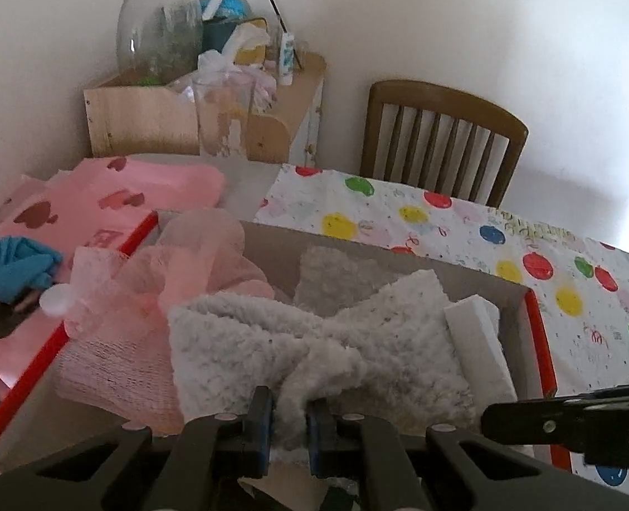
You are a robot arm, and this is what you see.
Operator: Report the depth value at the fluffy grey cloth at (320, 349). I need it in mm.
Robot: It's 133 mm away.
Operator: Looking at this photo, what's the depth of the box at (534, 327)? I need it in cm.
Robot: The camera is 23.9 cm from the box at (534, 327).
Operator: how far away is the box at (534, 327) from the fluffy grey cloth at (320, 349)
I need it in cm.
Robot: I'd say 17.6 cm.
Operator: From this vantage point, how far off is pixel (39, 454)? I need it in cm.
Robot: 15.9 cm, roughly.
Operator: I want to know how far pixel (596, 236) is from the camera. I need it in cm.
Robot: I'd say 123.5 cm.
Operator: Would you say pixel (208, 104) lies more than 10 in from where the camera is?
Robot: yes
